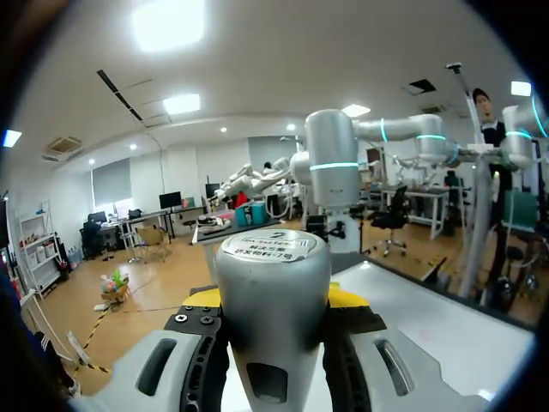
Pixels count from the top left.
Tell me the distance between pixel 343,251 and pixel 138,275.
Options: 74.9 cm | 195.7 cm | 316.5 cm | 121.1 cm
316.5 cm
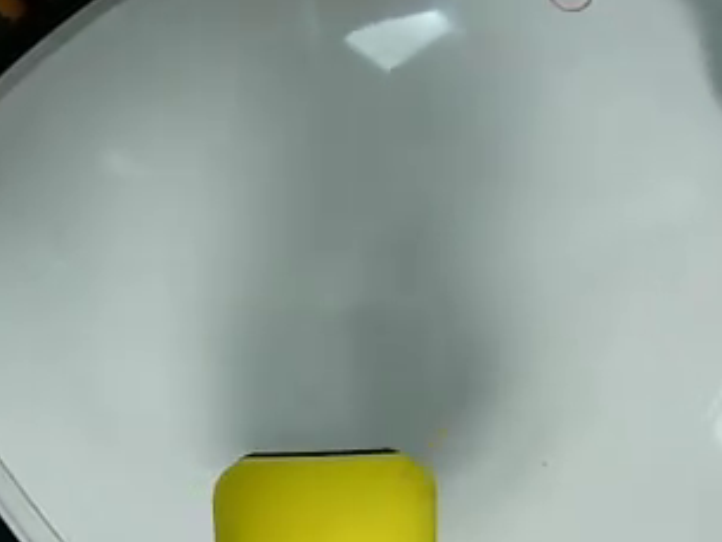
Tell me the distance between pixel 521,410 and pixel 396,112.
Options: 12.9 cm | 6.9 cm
12.9 cm
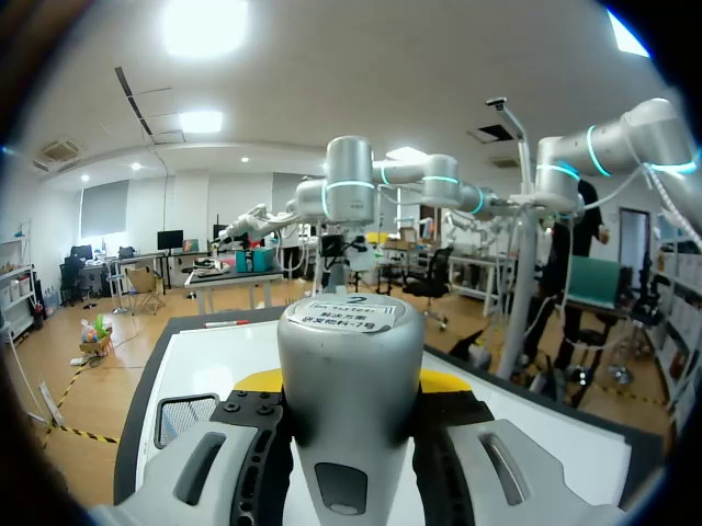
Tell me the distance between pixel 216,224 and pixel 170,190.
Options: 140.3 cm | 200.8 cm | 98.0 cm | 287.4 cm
140.3 cm
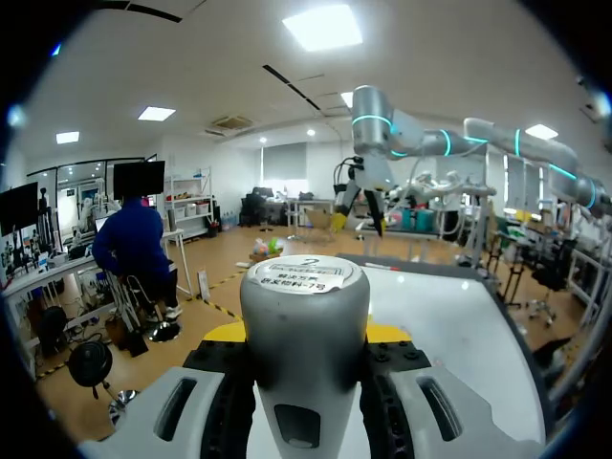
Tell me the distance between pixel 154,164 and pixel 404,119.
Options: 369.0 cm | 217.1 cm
217.1 cm
